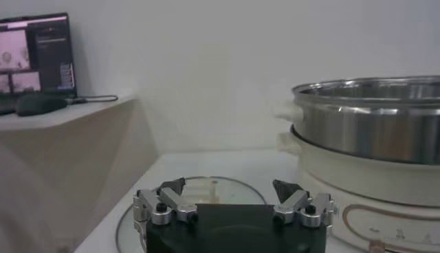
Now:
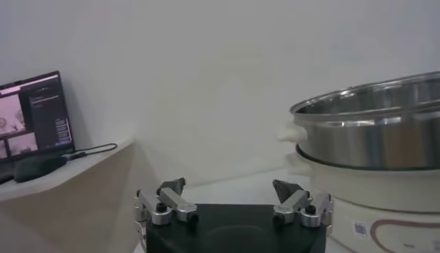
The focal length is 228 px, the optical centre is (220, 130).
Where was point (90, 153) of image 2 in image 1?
[91, 101]
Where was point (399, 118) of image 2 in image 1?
[396, 110]
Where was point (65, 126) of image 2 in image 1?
[69, 71]
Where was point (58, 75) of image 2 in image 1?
[66, 17]
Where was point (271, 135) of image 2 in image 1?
[271, 114]
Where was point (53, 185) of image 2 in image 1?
[52, 124]
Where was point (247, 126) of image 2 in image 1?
[249, 100]
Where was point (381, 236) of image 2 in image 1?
[351, 218]
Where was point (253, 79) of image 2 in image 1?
[263, 54]
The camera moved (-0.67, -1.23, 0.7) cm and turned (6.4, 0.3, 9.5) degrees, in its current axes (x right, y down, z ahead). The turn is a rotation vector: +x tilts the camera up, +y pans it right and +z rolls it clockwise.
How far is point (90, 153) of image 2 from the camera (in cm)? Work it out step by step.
In image 1: (91, 101)
Lens distortion: small
With the camera's turn undone = (91, 101) rotated by (-6.4, -0.3, -9.5) degrees = (89, 148)
Disparity in y = 148 - 153 = -5 px, too small to triangulate
Depth by eye ≈ 57.7 cm
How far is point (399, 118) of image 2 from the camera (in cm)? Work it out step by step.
In image 1: (396, 110)
Lens distortion: small
With the camera's turn undone = (396, 110) rotated by (-6.4, -0.3, -9.5) degrees = (389, 107)
Disparity in y = 107 - 118 = -11 px
Pixels from centre = 107 - 130 = -23 px
Depth = (focal length × move down - pixels from centre × move ahead) / disparity = (228 × (-1.23) - (-23) × 0.7) / (-11) = (-280.44 - (-16.1)) / (-11) = -264.34 / (-11) = 24.0 cm
